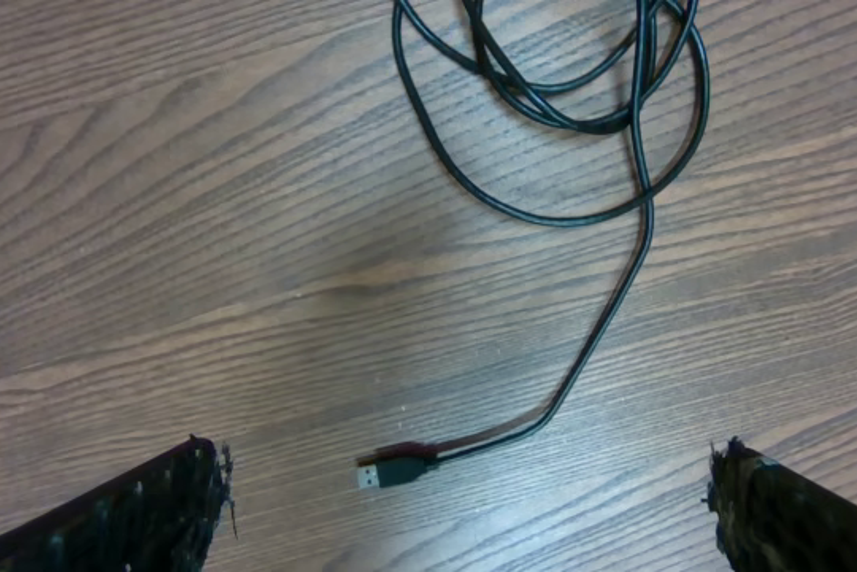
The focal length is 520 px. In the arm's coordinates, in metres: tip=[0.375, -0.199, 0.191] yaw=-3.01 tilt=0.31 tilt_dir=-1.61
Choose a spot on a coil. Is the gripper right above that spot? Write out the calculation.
Coil: at (578, 86)
Going straight down, the gripper lands at: (456, 293)
Error right in the image ≈ 0.064 m
Error up in the image ≈ 0.111 m
Image right, in the arm's axes = (cos(yaw), sin(yaw)) = (cos(-3.01), sin(-3.01)) = (-0.991, -0.131)
Image up, in the arm's axes = (-sin(yaw), cos(yaw)) = (0.131, -0.991)
Move = error right × image right + error up × image up = 0.064 × (-0.991, -0.131) + 0.111 × (0.131, -0.991) = (-0.049, -0.118) m
Target = tip + move = (0.375, -0.199) + (-0.049, -0.118) = (0.326, -0.317) m
Distance to move = √((-0.049)² + (-0.118)²) = 0.128 m
Lined up (within 0.02 m)? 0.128 ≥ 0.02, so no
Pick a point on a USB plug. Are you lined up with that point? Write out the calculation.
USB plug: at (392, 471)
Going straight down, the gripper lands at: (456, 293)
Error right in the image ≈ -0.037 m
Error up in the image ≈ -0.104 m
Image right, in the arm's axes = (cos(yaw), sin(yaw)) = (cos(-3.01), sin(-3.01)) = (-0.991, -0.131)
Image up, in the arm's axes = (-sin(yaw), cos(yaw)) = (0.131, -0.991)
Move = error right × image right + error up × image up = -0.037 × (-0.991, -0.131) + (-0.104) × (0.131, -0.991) = (0.023, 0.108) m
Target = tip + move = (0.375, -0.199) + (0.023, 0.108) = (0.398, -0.091) m
Distance to move = √(0.023² + 0.108²) = 0.110 m
Lined up (within 0.02 m)? 0.110 ≥ 0.02, so no
